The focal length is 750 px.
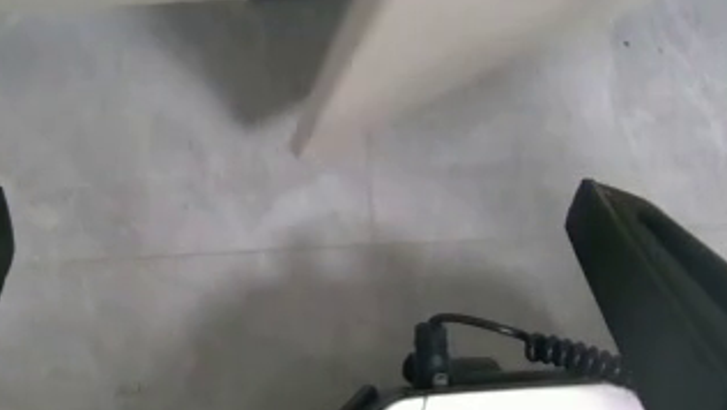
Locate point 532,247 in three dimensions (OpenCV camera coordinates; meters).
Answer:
(0.168, 0.044, 0.801)

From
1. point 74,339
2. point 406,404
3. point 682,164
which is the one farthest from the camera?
point 682,164

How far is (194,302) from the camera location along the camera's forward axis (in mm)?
731

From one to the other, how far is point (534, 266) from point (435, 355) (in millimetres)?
270

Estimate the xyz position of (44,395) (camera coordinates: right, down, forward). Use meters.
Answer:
(-0.311, 0.186, 0.692)

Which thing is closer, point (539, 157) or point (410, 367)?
point (410, 367)

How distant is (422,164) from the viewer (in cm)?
78.8

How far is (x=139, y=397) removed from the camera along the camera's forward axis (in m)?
0.71

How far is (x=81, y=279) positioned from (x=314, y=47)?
1.092 feet

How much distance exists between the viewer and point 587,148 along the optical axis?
0.83 meters

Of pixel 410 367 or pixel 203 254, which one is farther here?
pixel 203 254

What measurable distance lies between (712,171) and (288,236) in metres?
0.45

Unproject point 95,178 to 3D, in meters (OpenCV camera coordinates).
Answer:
(-0.268, -0.028, 0.726)

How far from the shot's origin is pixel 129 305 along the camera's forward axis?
71.9cm

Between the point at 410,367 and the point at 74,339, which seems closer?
the point at 410,367

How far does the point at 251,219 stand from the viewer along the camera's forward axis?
0.75 m

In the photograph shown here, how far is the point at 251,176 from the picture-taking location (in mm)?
756

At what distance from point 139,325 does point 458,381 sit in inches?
13.12

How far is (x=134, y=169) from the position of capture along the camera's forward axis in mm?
734

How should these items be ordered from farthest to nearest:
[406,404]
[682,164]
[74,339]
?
[682,164] > [74,339] > [406,404]

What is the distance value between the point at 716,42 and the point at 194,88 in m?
0.56

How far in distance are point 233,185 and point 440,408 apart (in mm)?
334

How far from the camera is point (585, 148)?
0.83 m
